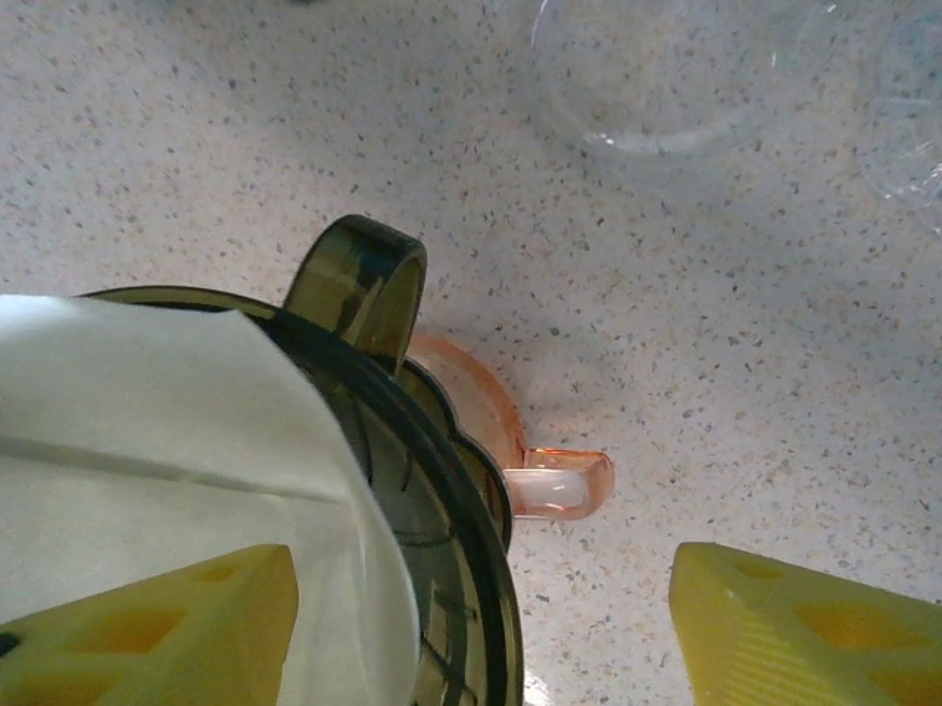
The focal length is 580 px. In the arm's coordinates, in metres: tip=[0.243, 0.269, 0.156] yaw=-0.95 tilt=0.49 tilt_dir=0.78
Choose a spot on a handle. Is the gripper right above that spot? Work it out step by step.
Handle: pixel (358, 283)
Spot straight below the gripper: (481, 572)
Gap right in the picture ≈ -0.018 m
Gap up in the picture ≈ 0.046 m
Picture right, in the arm's axes = (cos(yaw), sin(yaw)) = (cos(-0.95), sin(-0.95)) = (0.582, -0.813)
Picture up, in the arm's axes = (-sin(yaw), cos(yaw)) = (0.813, 0.582)
Move = gap right × picture right + gap up × picture up = -0.018 × (0.582, -0.813) + 0.046 × (0.813, 0.582) = (0.027, 0.041) m
New position = tip + move = (0.243, 0.269) + (0.027, 0.041) = (0.270, 0.310) m
Distance to move = √(0.027² + 0.041²) = 0.049 m
Lined up (within 0.02 m)? 0.049 ≥ 0.02, so no
